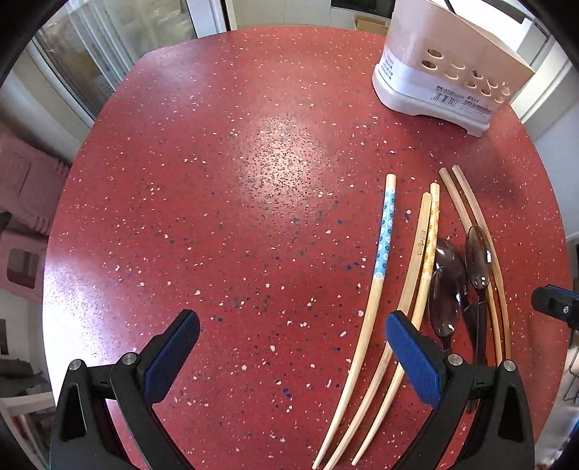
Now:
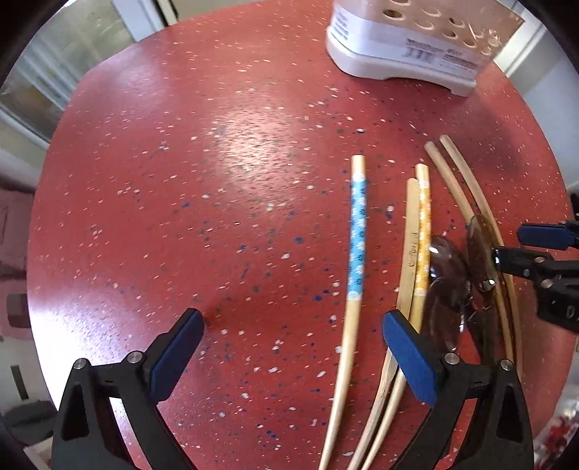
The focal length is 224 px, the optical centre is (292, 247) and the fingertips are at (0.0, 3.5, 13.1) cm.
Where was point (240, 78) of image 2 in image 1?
[301, 93]
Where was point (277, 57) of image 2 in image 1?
[332, 82]
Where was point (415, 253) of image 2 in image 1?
[423, 245]
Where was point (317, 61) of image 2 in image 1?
[364, 92]
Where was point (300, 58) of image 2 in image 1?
[350, 87]
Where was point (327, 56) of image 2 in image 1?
[372, 89]
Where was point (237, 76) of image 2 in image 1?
[298, 91]
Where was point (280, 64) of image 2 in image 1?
[335, 88]
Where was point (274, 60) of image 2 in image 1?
[330, 85]
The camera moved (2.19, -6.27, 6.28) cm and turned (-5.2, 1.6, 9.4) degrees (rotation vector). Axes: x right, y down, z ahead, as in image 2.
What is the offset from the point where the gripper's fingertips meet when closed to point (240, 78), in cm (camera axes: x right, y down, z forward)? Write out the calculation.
Same point in image 1: (301, 93)
Lens distortion: too large to triangulate
Depth by eye ≈ 13.7 cm
Right of the camera ≈ -4.1 cm
Down from the camera ≈ -13.5 cm
From the fingertips = (right, down, depth) - fingertips = (-4.1, -13.5, 13.7) - (0.0, 3.5, 13.1) = (-4.1, -17.0, 0.6) cm
Between the fingers? no
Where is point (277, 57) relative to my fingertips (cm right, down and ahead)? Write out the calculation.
Same point in image 1: (332, 82)
Lens distortion: too large to triangulate
Depth by eye ≈ 14.0 cm
Right of the camera ≈ -1.3 cm
Down from the camera ≈ -16.3 cm
From the fingertips = (right, down, depth) - fingertips = (-1.3, -16.3, 14.0) - (0.0, 3.5, 13.1) = (-1.3, -19.8, 0.9) cm
Between the fingers? no
